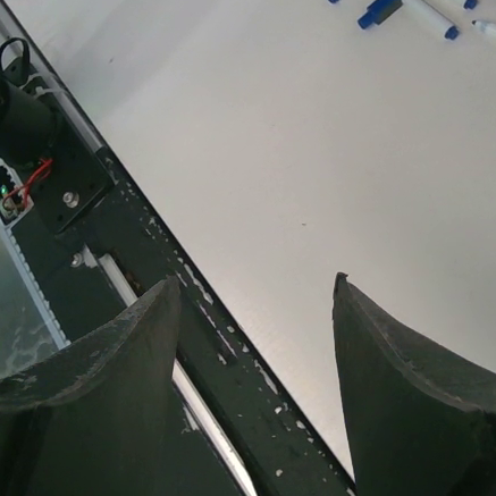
How far left/right must the TCP travel to sit in line with the white marker pen located at (428, 16)?
Answer:
12.4 cm right
How far ahead of the fingertips, along the approach axis, is the white marker pen located at (428, 16)?
Answer:
approximately 26.3 cm
